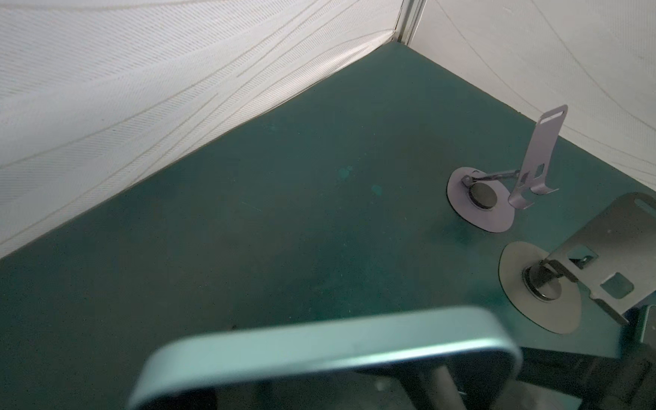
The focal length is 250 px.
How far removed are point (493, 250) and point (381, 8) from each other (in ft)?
1.30

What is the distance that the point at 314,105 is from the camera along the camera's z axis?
0.35 metres

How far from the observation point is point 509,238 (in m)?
0.28

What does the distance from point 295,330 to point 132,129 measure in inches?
11.00

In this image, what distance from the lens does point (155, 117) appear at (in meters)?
0.25

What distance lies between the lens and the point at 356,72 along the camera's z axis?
0.41 m

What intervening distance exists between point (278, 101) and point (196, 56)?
0.13m

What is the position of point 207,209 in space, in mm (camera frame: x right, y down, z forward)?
(-123, 3, 260)

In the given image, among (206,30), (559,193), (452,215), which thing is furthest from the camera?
(559,193)

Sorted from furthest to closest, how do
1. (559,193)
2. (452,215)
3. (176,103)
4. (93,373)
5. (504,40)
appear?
(504,40)
(559,193)
(452,215)
(176,103)
(93,373)

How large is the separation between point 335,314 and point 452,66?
49.3 centimetres

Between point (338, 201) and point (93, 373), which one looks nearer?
point (93, 373)

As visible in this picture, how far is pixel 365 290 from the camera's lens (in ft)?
0.78

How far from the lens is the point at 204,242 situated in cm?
24.3

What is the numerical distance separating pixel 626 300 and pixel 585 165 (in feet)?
0.82

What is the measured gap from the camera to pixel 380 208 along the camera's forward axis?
28.5cm

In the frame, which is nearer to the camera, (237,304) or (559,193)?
(237,304)

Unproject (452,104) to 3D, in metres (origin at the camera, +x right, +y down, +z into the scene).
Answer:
(0.198, -0.151, 0.395)

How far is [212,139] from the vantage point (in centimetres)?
31.7

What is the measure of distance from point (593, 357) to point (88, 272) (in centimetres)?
36.1

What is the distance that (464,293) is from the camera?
0.25 m

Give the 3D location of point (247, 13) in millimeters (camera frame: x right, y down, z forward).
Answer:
(-82, -183, 250)

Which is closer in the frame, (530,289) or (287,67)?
(530,289)
